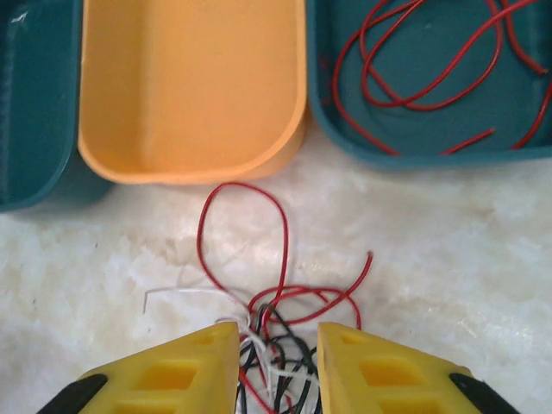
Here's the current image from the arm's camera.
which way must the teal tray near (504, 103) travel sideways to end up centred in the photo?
left
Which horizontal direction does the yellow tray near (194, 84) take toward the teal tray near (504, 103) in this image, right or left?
right
